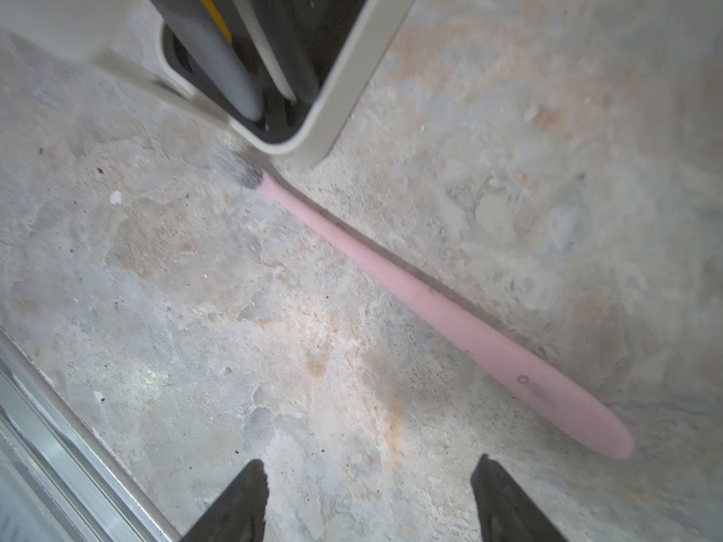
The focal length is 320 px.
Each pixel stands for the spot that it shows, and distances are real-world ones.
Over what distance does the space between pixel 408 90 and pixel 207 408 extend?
0.171m

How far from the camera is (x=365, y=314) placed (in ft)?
0.449

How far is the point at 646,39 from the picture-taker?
101 millimetres

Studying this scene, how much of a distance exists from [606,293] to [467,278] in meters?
0.046

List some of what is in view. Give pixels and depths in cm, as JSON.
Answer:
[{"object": "stone floor", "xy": [148, 294], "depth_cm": 17.9}, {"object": "toothbrush holder", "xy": [363, 61], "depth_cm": 12.3}, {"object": "pink toothbrush", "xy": [422, 294], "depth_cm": 12.8}]

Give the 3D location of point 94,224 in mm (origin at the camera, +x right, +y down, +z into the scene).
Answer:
(-152, -25, 189)

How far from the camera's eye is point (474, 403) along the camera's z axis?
12.4 cm

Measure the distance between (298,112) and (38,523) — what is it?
1.034 feet

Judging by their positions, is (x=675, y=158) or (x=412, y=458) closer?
(x=675, y=158)

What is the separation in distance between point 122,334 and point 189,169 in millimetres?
100

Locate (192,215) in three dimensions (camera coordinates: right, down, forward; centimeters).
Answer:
(-8.5, -2.5, 16.5)

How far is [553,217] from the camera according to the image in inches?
4.40

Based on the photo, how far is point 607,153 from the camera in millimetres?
106

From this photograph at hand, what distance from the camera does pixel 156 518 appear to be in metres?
0.188

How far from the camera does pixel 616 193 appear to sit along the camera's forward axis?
10.5 cm

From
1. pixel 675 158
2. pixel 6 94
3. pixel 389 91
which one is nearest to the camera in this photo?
pixel 675 158

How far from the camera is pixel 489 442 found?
12.2 centimetres

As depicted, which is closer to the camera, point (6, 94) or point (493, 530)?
point (493, 530)
